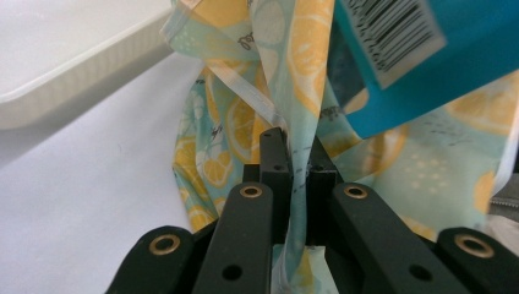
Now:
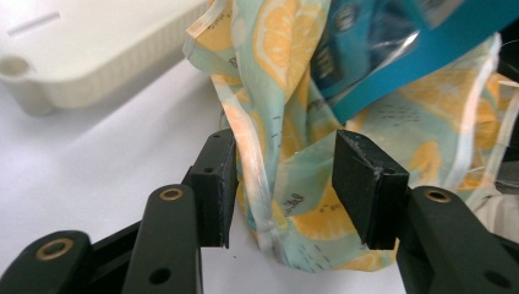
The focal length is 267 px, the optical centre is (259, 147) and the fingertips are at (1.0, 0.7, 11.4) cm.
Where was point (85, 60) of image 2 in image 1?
[18, 77]
